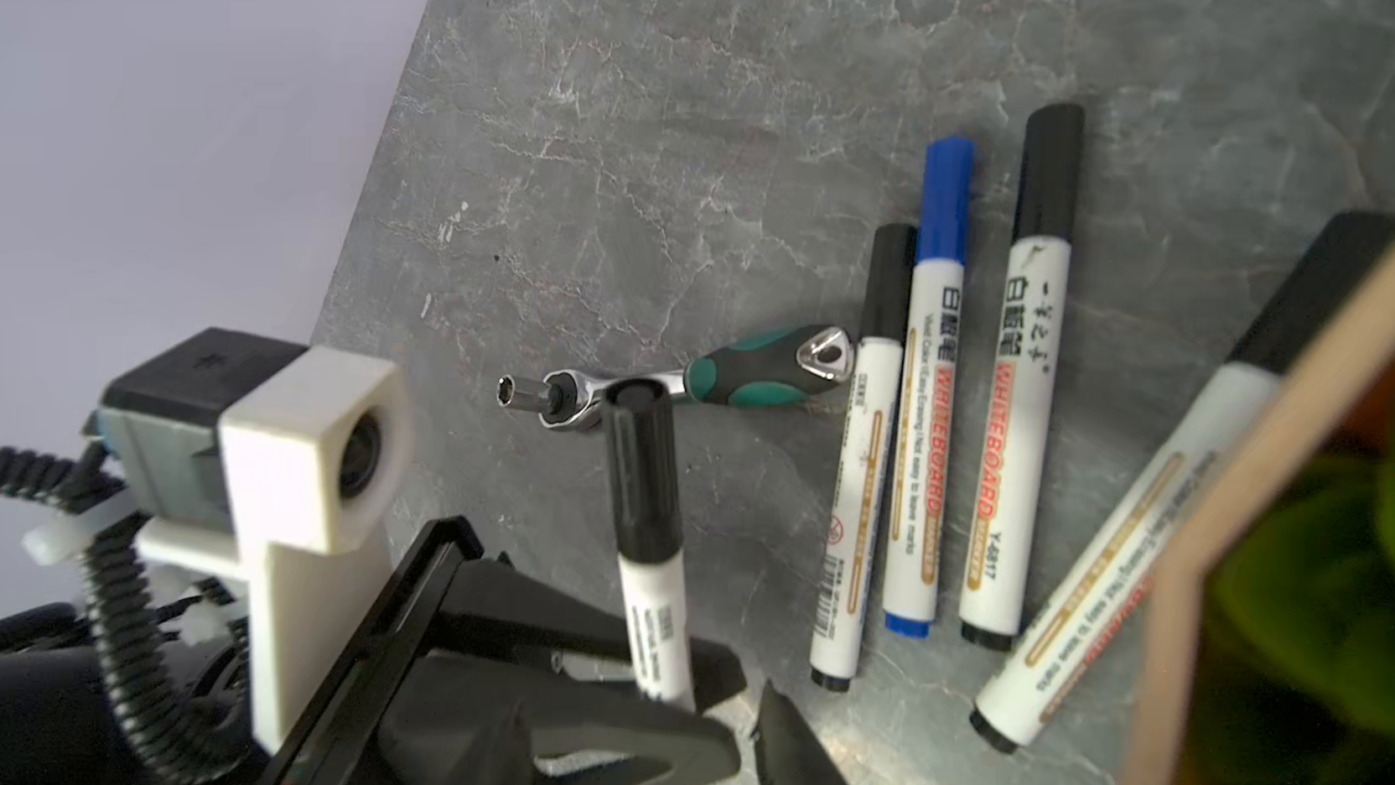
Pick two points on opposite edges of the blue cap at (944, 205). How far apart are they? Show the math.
Real span ~ 3.4 cm
Endpoints: (941, 258), (950, 138)
Span in the image = sqrt((950 - 941)**2 + (258 - 138)**2) = 120 px
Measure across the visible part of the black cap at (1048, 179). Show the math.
Real span ~ 3.4 cm
Endpoints: (1042, 235), (1058, 103)
Span in the image = sqrt((1058 - 1042)**2 + (235 - 103)**2) = 133 px
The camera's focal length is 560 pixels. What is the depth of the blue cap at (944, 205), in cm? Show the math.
Depth = focal length * real span / span in the image = 560 * 3.4 / 120 = 15.9 cm
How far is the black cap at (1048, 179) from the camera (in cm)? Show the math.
Depth = focal length * real span / span in the image = 560 * 3.4 / 133 = 14.3 cm
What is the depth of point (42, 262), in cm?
41.9
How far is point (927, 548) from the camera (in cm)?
16.3
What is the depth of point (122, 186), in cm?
41.8
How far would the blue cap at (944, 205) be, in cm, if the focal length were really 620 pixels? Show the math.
Depth = focal length * real span / span in the image = 620 * 3.4 / 120 = 17.6 cm
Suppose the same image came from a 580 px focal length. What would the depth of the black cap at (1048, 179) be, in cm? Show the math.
Depth = focal length * real span / span in the image = 580 * 3.4 / 133 = 14.8 cm
